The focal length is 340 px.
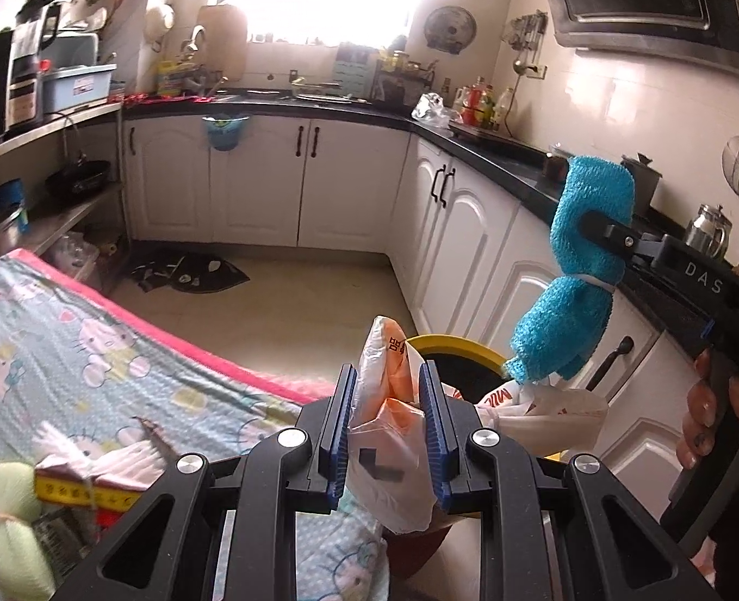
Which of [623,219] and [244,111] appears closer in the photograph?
[623,219]

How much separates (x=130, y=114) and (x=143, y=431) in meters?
1.392

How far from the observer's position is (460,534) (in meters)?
0.652

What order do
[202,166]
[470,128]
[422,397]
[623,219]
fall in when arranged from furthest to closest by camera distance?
[202,166] → [470,128] → [623,219] → [422,397]

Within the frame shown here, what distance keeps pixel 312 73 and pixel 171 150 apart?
2.796 feet

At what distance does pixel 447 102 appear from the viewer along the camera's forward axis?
1.543m

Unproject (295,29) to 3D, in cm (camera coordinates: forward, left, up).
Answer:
(135.3, 42.4, 147.2)

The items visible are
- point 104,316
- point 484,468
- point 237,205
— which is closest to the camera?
point 484,468

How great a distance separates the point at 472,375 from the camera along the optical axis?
49.6 centimetres

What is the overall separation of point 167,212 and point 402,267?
108.1 centimetres

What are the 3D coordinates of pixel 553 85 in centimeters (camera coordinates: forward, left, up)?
(110.1, -80.9, 96.2)

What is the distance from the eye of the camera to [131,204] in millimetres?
1210

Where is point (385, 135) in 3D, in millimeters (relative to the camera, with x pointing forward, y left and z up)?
(1245, -59, 669)

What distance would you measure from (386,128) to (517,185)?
847 mm

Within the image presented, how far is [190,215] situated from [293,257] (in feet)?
1.739

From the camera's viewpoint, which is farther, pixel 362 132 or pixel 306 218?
pixel 306 218

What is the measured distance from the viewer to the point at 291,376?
1.044 metres

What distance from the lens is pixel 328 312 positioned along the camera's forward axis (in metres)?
1.326

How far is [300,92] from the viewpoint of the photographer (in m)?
1.362

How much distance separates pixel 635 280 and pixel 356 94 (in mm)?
1663

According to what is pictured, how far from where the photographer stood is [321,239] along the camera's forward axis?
1.506 meters

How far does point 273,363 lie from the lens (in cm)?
107.2

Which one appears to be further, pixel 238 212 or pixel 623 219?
pixel 238 212
